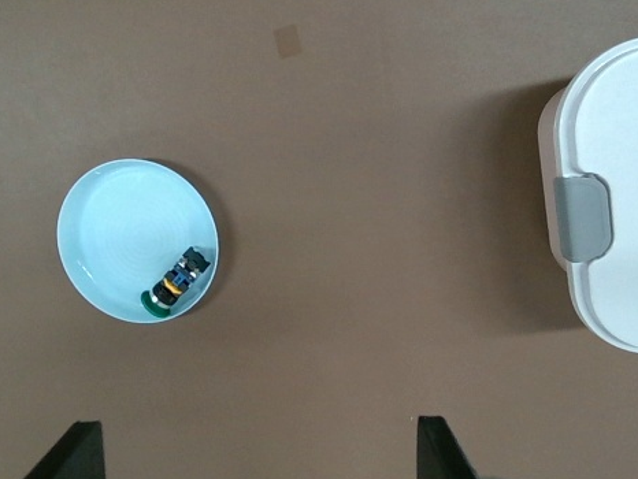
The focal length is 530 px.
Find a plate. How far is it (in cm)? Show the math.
Position in the image: (130, 218)
Opposite edges: (138, 159), (138, 322)
Apparent size = 322 − 159 = 163 px
Physical size ≈ 18.3 cm
Depth = focal length × physical size / apparent size = 530 × 18.3 / 163 = 59.5 cm
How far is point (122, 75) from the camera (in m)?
0.564
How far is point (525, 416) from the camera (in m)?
0.584
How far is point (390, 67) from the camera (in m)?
0.530
